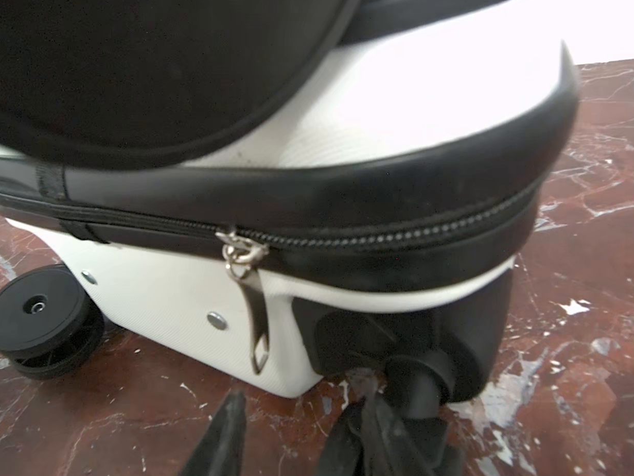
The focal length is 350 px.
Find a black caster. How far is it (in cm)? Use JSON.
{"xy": [41, 319], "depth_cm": 22.1}
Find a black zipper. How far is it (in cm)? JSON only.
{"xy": [412, 237], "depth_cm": 7.3}
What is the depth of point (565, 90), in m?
0.071
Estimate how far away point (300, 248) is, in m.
0.083
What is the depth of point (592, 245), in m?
0.228
